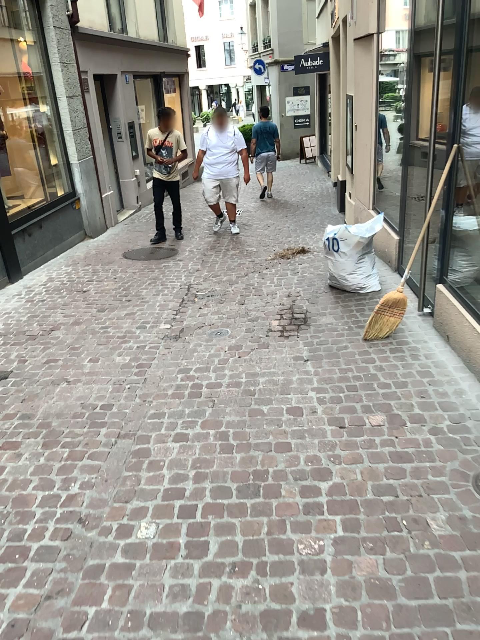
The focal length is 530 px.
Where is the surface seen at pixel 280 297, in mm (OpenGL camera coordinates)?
(365, 138, -4746)

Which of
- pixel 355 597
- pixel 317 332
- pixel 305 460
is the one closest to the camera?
pixel 355 597

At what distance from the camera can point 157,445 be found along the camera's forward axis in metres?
2.75

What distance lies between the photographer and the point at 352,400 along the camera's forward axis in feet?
9.86

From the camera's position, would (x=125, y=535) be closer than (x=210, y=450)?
Yes

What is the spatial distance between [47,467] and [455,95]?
126 inches

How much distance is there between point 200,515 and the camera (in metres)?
2.23

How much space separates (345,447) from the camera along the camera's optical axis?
2.59 meters

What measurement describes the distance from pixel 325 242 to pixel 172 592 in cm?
335

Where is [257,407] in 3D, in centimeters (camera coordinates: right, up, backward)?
(10, -53, -302)

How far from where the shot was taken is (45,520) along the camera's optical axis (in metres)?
2.27

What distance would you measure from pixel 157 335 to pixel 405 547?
2.62 m

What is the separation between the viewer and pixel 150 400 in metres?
3.20

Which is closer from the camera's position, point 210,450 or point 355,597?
point 355,597

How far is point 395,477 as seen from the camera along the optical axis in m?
2.35

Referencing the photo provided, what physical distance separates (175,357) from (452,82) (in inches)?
100

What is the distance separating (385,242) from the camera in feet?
15.1

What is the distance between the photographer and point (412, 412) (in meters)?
2.82

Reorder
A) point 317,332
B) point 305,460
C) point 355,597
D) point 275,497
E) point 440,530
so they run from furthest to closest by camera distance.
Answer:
point 317,332, point 305,460, point 275,497, point 440,530, point 355,597

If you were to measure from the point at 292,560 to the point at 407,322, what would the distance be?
2.38 m

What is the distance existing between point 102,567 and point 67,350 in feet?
7.40

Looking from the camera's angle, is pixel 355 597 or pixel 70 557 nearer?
pixel 355 597

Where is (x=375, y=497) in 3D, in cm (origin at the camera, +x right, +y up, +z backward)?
(57, -78, -225)
